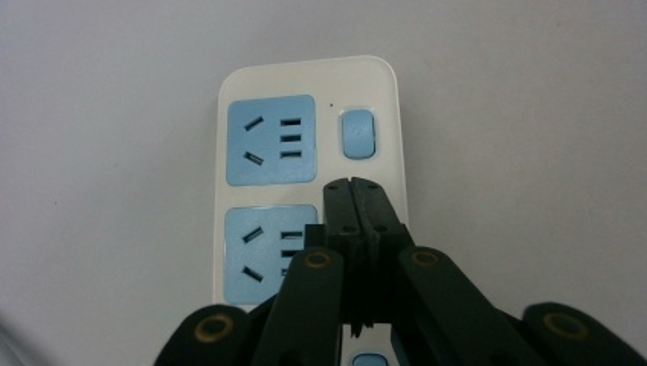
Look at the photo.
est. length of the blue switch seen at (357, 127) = 1.9 cm
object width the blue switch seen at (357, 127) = 1.2 cm
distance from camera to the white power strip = 12.8 cm
